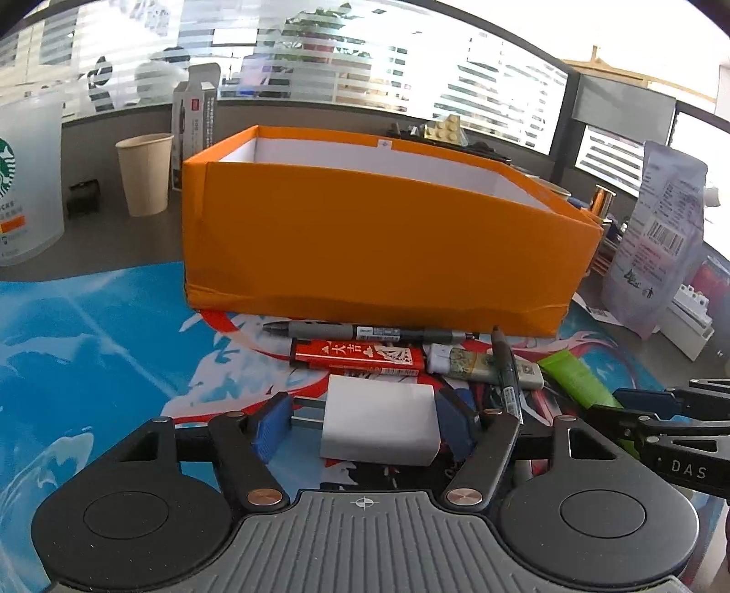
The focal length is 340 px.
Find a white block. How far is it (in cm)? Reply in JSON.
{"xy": [373, 421], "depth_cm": 13.3}
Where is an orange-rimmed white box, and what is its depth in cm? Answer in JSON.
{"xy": [302, 223], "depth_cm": 18.3}
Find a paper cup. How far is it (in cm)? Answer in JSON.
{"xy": [143, 155], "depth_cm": 28.6}
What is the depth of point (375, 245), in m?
0.19
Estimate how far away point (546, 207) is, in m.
0.27
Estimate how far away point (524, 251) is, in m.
0.20
